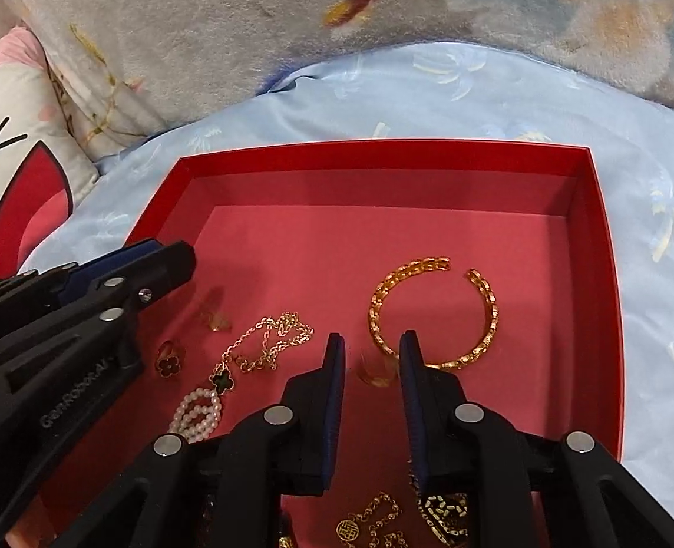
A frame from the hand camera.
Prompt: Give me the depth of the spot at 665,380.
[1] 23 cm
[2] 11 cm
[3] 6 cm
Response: 2

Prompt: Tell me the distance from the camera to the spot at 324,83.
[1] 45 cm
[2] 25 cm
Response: 2

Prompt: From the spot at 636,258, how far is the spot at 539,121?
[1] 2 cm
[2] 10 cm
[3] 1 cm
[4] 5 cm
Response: 2

